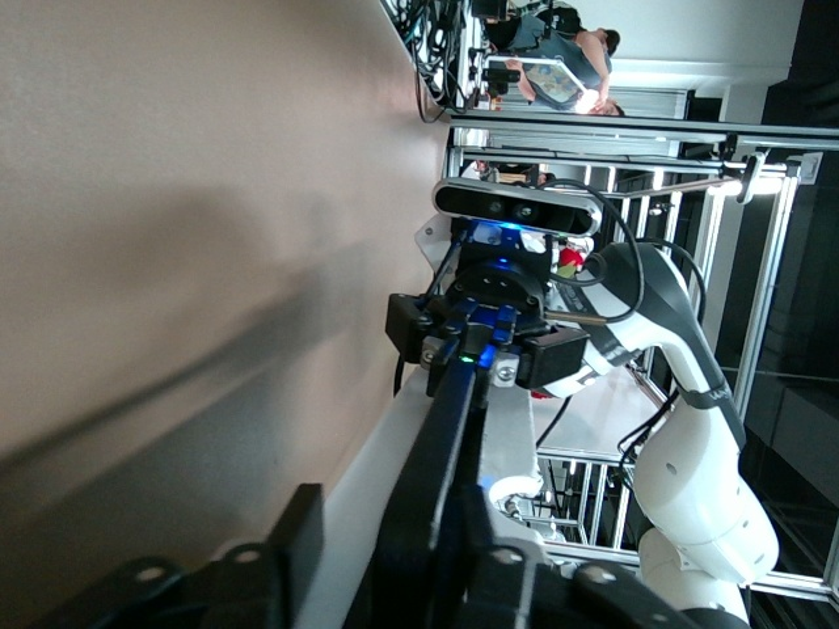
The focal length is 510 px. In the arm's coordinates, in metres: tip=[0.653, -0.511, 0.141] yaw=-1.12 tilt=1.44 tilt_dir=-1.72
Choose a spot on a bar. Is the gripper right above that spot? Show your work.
Bar: pixel (439, 446)
Spot straight below the gripper: (9, 462)
Offset right in the image ≈ 0.021 m
Offset up in the image ≈ 0.010 m
Image right, in the arm's axes = (cos(yaw), sin(yaw)) = (cos(-1.12), sin(-1.12)) = (0.436, -0.900)
Image up, in the arm's axes = (-sin(yaw), cos(yaw)) = (0.900, 0.436)
Move = offset right · image right + offset up · image up = 0.021 · (0.436, -0.900) + 0.010 · (0.900, 0.436) = (0.018, -0.015) m
New position = tip + move = (0.653, -0.511) + (0.018, -0.015) = (0.671, -0.526) m
Distance to move = √(0.018² + (-0.015)²) = 0.023 m
Lined up (within 0.02 m)? 0.023 ≥ 0.02, so no
